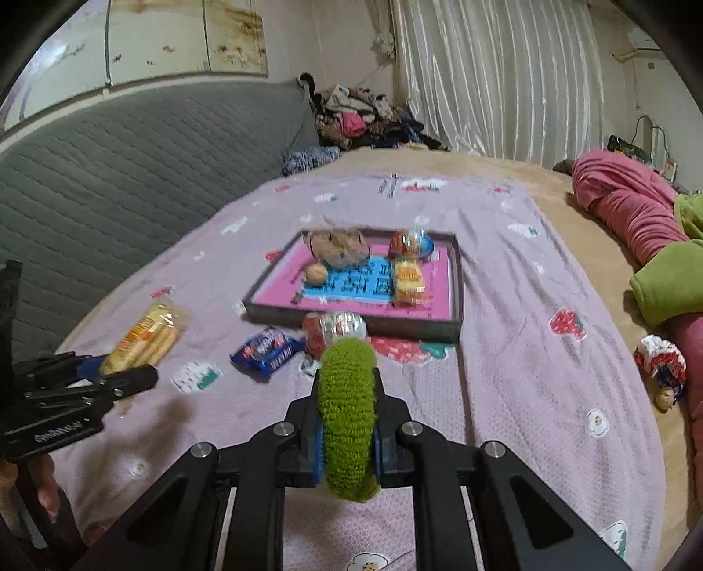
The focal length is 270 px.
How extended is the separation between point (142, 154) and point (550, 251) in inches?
44.05

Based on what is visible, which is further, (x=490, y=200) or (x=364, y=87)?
(x=364, y=87)

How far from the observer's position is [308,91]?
142.8 cm

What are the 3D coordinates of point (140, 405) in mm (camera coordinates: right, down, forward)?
(-276, 130, 261)

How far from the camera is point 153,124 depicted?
1.827 feet

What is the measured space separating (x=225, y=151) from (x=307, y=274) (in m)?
0.865

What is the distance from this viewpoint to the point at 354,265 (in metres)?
0.457

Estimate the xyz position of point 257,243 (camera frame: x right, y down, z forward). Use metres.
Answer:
(-0.210, -0.146, 0.581)

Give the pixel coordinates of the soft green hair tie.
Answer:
[348,413]

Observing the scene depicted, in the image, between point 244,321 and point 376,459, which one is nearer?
point 376,459

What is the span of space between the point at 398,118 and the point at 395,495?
2.308 meters

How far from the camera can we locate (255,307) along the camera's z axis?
377mm

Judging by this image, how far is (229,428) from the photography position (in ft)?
0.806

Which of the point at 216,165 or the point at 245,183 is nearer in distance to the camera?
the point at 216,165

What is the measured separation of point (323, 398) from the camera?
8.8 centimetres

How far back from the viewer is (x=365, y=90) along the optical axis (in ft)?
6.459

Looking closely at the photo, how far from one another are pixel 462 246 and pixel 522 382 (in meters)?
0.298

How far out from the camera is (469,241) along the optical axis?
47.3 centimetres
